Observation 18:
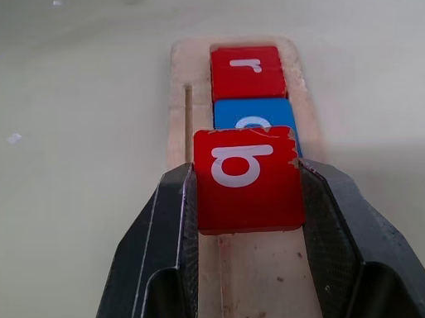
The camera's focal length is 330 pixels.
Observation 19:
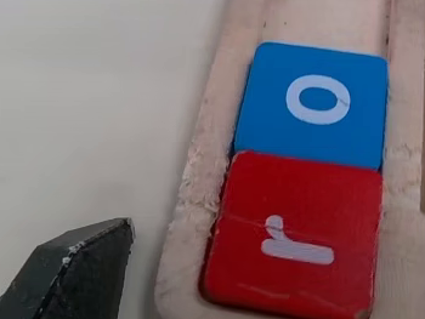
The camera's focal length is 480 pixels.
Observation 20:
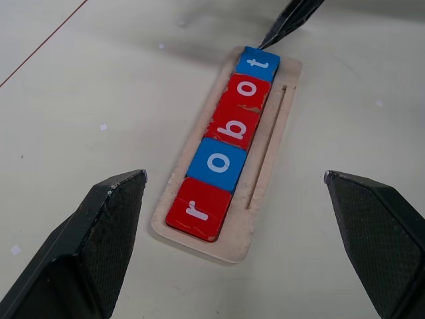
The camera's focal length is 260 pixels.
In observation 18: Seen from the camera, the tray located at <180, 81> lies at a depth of 13.9 cm.
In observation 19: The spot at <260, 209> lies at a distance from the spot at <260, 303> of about 1.8 cm.
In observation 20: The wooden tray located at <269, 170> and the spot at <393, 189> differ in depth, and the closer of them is the spot at <393, 189>.
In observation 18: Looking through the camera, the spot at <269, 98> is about 12.9 cm away.
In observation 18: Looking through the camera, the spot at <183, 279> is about 6.1 cm away.
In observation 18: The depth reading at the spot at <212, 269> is 9.8 cm.
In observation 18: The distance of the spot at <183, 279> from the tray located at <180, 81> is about 9.7 cm.
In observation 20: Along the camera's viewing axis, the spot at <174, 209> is 15.5 cm out.
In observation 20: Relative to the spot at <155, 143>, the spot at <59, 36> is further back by 5.1 cm.
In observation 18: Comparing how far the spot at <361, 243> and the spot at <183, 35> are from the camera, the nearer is the spot at <361, 243>.
